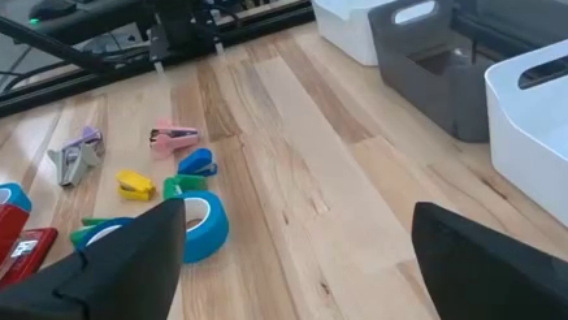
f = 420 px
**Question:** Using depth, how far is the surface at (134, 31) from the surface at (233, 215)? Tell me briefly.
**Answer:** Just about 73.3 centimetres.

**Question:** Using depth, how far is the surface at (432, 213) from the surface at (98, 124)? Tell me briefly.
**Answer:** Just about 57.3 centimetres.

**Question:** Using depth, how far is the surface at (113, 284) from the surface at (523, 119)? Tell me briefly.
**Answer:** Just about 37.7 centimetres.

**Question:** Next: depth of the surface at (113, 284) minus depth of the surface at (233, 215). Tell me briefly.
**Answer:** Roughly -31.2 centimetres.

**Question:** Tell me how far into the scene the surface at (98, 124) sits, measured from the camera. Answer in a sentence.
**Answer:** It's roughly 58.4 centimetres from the lens.

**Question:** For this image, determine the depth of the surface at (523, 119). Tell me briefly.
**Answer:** Close to 36.3 centimetres.

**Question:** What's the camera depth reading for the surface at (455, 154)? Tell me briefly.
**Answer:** Somewhere near 38.5 centimetres.

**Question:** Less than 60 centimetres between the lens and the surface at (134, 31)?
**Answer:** No.

